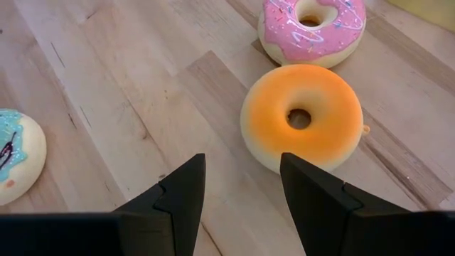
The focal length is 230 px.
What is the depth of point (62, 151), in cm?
20.5
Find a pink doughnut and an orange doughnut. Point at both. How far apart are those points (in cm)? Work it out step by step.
Pink doughnut: pixel (312, 28), depth ~ 17.5 cm
Orange doughnut: pixel (302, 124), depth ~ 17.2 cm
Offset across the image ~ 7.3 cm
Depth offset = 17.5 - 17.2 = 0.3 cm
Total distance = sqrt(offset across the image**2 + depth offset**2) = sqrt(7.3**2 + 0.3**2) = 7.3 cm
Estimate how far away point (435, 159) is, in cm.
16.5
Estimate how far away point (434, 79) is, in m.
0.180
